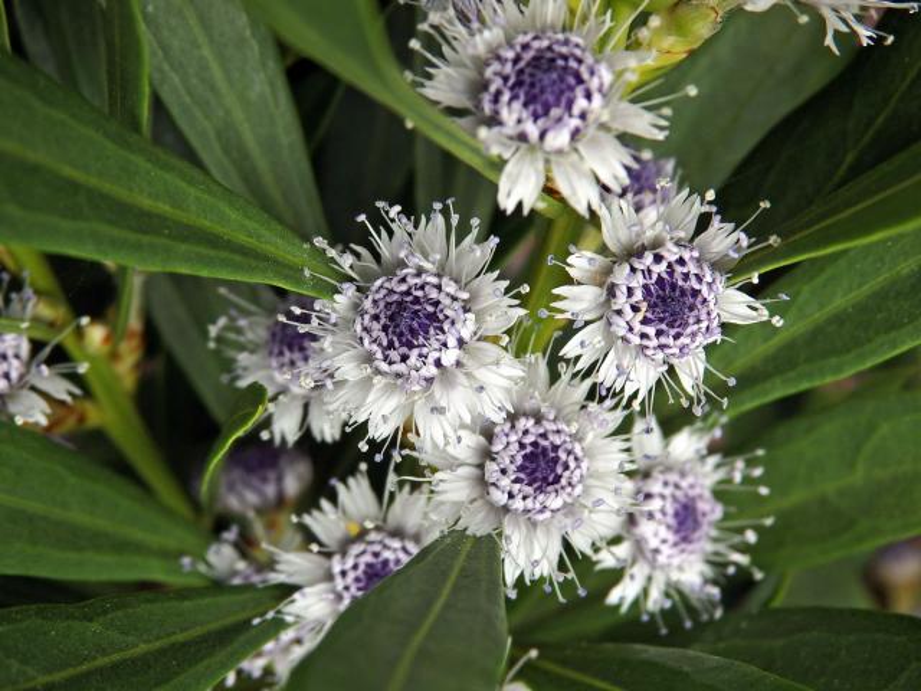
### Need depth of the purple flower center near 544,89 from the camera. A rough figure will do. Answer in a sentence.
From where the picture was taken, the purple flower center near 544,89 is about 0.12 metres away.

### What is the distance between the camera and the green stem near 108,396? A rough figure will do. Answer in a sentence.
The green stem near 108,396 lies at roughly 0.15 metres from the camera.

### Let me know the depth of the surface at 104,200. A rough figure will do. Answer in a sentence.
The camera's distance to the surface at 104,200 comes out to 0.12 metres.

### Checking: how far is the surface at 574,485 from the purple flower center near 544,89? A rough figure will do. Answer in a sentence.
The 3D distance between the surface at 574,485 and the purple flower center near 544,89 comes to 0.03 metres.

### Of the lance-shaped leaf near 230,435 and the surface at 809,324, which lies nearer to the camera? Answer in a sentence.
From the camera's viewpoint, the closer of the lance-shaped leaf near 230,435 and the surface at 809,324 is the lance-shaped leaf near 230,435.

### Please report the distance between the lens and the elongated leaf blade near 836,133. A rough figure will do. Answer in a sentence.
From the lens, the elongated leaf blade near 836,133 is about 0.14 metres away.

